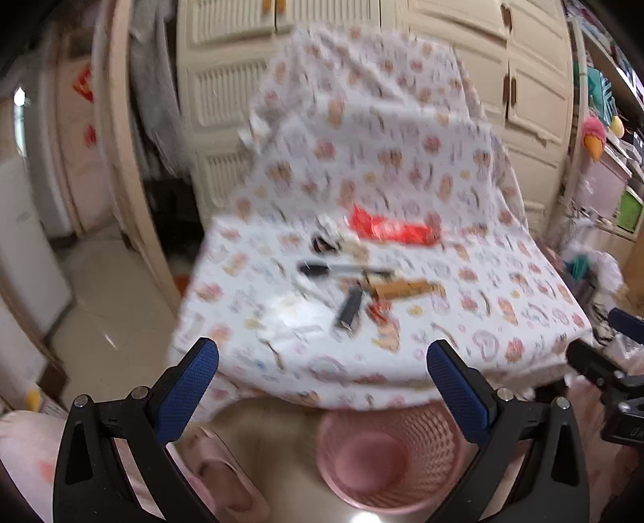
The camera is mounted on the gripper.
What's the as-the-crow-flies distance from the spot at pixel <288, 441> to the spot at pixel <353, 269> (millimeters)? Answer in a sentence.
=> A string stretched from the spot at pixel <288, 441> to the spot at pixel <353, 269> would measure 458 mm.
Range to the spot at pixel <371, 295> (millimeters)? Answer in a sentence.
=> The camera sees the spot at pixel <371, 295> at a depth of 264 mm.
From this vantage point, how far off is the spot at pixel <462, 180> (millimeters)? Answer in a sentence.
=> The camera sees the spot at pixel <462, 180> at a depth of 345 mm.
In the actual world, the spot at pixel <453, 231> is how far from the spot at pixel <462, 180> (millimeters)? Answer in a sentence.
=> The Euclidean distance from the spot at pixel <453, 231> to the spot at pixel <462, 180> measures 92 mm.
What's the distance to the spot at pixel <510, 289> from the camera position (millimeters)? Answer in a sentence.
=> From the viewpoint of this photo, the spot at pixel <510, 289> is 271 mm away.
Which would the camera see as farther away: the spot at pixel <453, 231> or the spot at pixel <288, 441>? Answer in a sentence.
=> Between the spot at pixel <453, 231> and the spot at pixel <288, 441>, the object deeper in the scene is the spot at pixel <288, 441>.
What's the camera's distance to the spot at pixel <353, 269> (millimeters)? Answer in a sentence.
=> In this image, the depth of the spot at pixel <353, 269> is roughly 310 mm.
